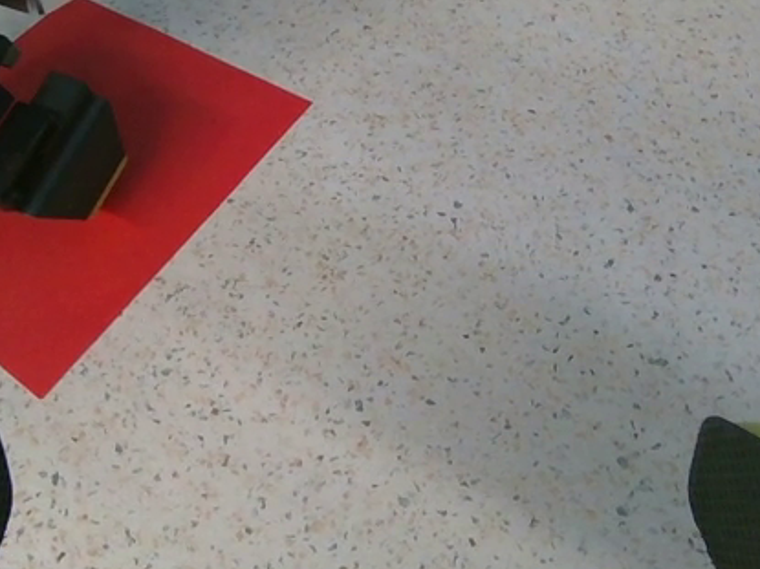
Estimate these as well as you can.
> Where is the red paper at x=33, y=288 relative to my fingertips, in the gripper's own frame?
147 millimeters to the left; 117 millimeters down; 214 millimeters forward
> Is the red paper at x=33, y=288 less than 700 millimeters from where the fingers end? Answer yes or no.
Yes
